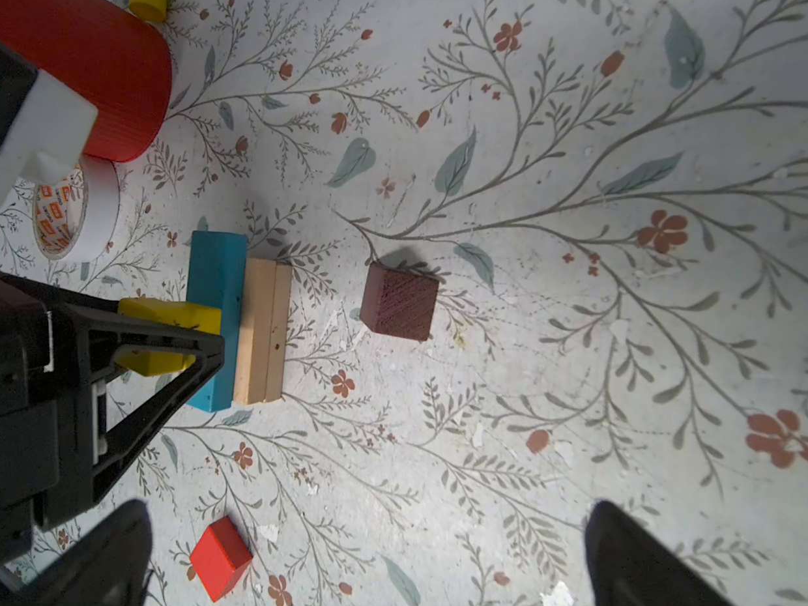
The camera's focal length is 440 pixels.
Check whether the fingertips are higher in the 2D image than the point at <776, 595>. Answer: yes
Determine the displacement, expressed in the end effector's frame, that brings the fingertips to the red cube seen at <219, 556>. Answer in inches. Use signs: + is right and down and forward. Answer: (-3.4, 6.7, 4.0)
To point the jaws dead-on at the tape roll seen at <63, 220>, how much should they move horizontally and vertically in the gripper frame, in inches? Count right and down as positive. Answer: (-10.7, 1.9)
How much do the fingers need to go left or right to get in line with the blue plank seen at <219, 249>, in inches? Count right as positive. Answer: -3.0
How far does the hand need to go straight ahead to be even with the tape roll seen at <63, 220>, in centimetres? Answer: 31.8
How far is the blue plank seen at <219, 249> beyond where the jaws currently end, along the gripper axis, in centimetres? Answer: 15.3
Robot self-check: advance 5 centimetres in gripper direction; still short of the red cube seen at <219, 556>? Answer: yes
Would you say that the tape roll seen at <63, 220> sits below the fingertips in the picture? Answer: no
